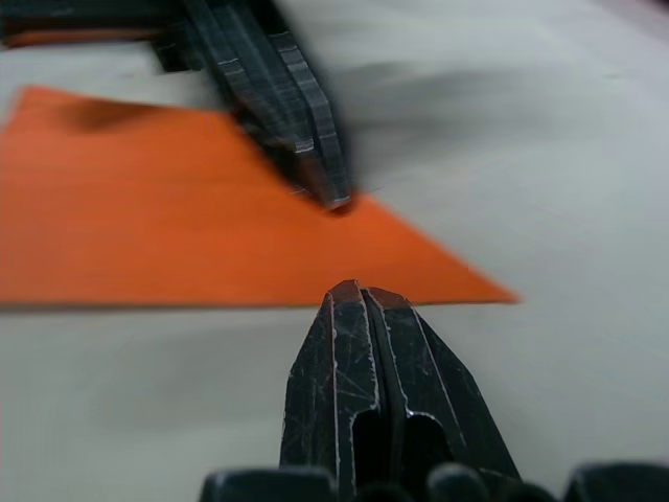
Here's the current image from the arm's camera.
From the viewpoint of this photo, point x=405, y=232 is 0.12 m away.
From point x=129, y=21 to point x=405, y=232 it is 0.10 m.
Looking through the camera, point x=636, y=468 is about 0.05 m away.
